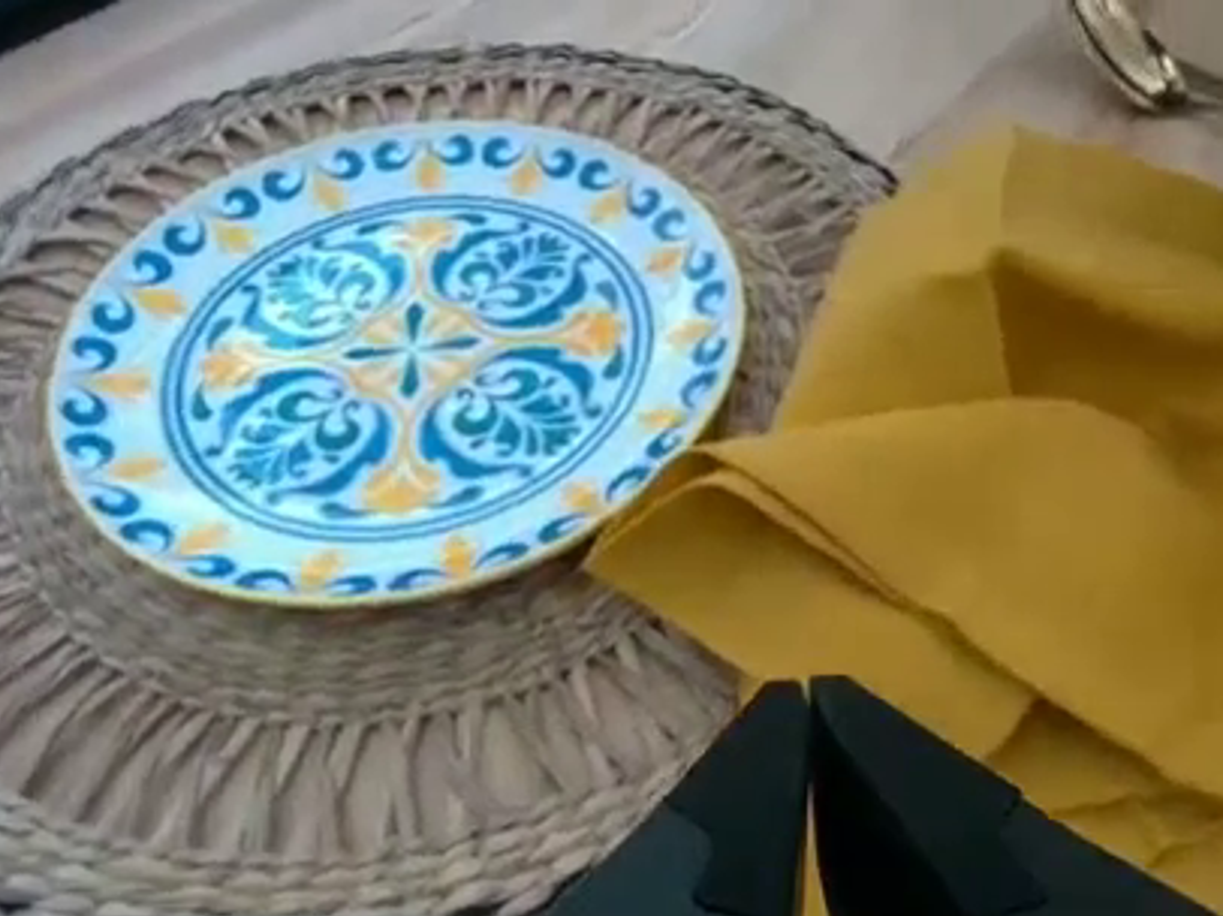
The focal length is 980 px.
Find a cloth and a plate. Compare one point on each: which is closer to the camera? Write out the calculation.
Cloth: at (1076, 522), depth ≈ 23.0 cm
Plate: at (399, 348), depth ≈ 30.7 cm
Compare the depths: 23.0 < 30.7
Closer to the camera: cloth
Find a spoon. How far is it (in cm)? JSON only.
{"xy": [1164, 85], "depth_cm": 38.9}
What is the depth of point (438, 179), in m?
0.352
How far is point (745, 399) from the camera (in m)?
0.302
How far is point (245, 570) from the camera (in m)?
0.250
